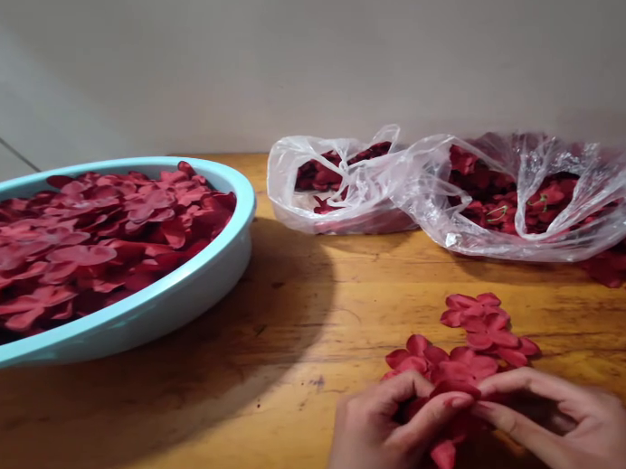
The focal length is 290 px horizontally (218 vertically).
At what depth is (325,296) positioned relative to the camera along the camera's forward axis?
0.329 metres

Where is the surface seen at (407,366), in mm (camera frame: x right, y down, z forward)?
(82, 156, 229)

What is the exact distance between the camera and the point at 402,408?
0.508 ft

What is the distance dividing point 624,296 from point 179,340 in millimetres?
481

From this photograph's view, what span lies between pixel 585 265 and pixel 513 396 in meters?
0.243

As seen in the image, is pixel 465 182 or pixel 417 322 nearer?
pixel 417 322

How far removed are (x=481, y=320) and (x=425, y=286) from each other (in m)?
0.080

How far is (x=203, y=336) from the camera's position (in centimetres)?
32.0

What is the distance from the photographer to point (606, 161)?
0.254 meters

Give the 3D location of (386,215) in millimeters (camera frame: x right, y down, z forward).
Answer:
(102, -35, 388)

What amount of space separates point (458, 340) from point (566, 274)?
7.00 inches

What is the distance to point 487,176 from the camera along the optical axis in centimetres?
39.3

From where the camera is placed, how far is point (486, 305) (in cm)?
25.8

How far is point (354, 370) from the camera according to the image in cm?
24.5

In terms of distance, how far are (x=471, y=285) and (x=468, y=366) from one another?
0.125 meters

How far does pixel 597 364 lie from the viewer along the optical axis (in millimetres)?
186

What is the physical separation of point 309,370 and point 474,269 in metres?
0.234

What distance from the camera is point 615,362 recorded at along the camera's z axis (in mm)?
182

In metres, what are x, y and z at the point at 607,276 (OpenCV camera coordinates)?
(0.337, 0.060, 0.253)
